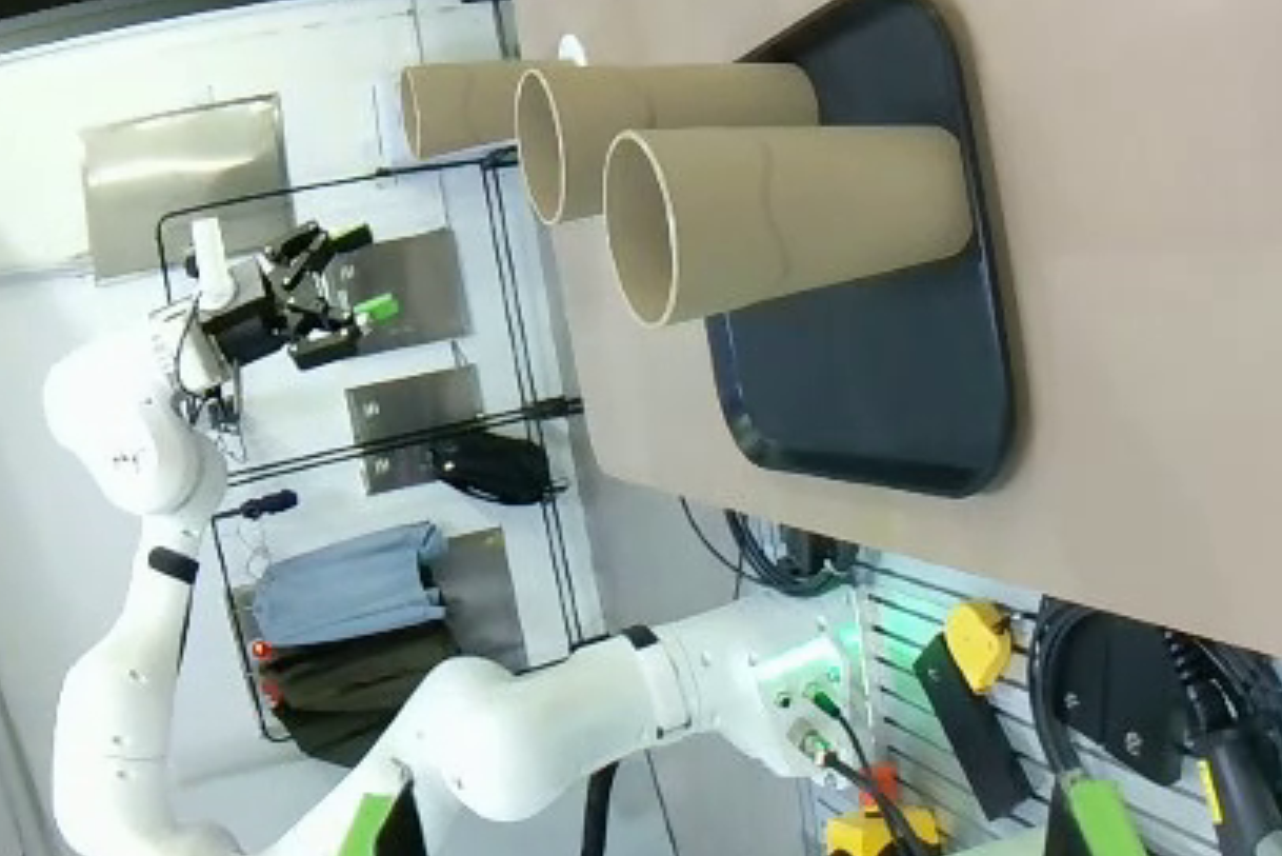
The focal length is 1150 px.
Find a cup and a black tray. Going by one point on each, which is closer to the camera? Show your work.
Cup: pixel (730, 219), depth: about 45.8 cm
Black tray: pixel (873, 383), depth: about 64.7 cm
Depths: 45.8 < 64.7
Answer: cup
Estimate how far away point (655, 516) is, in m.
3.82
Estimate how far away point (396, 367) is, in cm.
425.7
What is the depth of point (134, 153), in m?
3.84
